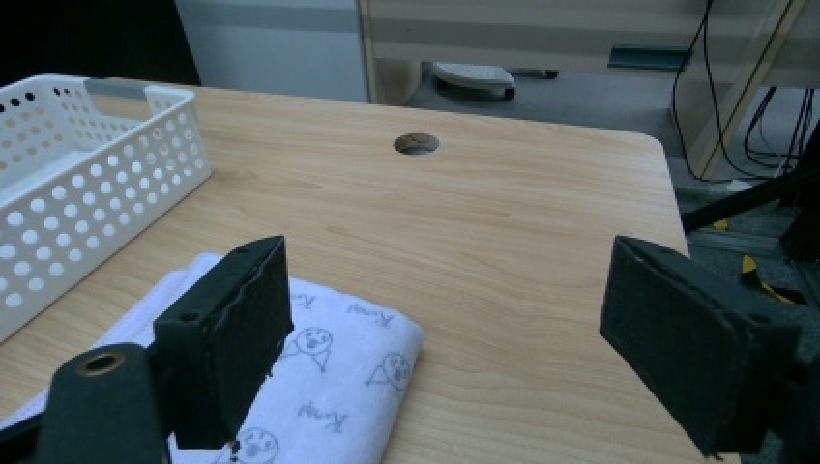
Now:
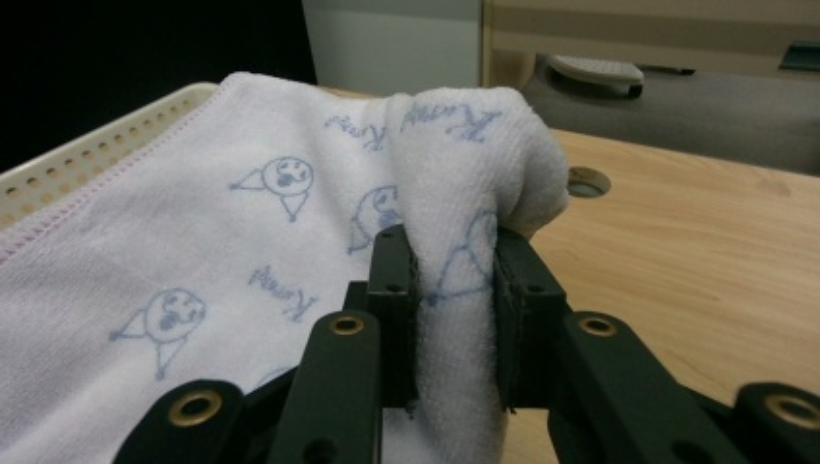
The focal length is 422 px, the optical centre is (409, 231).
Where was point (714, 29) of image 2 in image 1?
[556, 35]
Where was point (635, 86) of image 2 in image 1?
[509, 89]
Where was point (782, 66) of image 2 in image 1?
[610, 65]
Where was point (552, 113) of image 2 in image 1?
hidden
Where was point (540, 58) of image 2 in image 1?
[425, 68]
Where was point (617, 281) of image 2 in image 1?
[434, 211]
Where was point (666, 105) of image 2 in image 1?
[535, 104]
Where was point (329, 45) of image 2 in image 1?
[214, 60]
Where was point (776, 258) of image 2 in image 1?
[553, 182]
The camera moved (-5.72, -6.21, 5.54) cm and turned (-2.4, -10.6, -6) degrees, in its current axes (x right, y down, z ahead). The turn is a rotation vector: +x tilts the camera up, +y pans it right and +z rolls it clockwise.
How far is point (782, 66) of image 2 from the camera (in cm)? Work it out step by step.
Same point in image 1: (610, 65)
Lens distortion: small
Corrected for the turn = (610, 65) rotated by (2.4, 10.6, 6) degrees = (742, 52)
Shift in x = 742 − 782 = -40 px
Pixels from centre = 742 − 409 = 333 px
Depth = (focal length × move right − pixels from centre × move ahead) / shift = (422 × (-5.72) − 333 × 5.54) / (-40) = (-2413.84 − 1844.82) / (-40) = -4258.66 / (-40) = 106.5 cm
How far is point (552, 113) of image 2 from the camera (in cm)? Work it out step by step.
Same point in image 1: hidden, so can't triangulate
Depth ≈ 164.6 cm
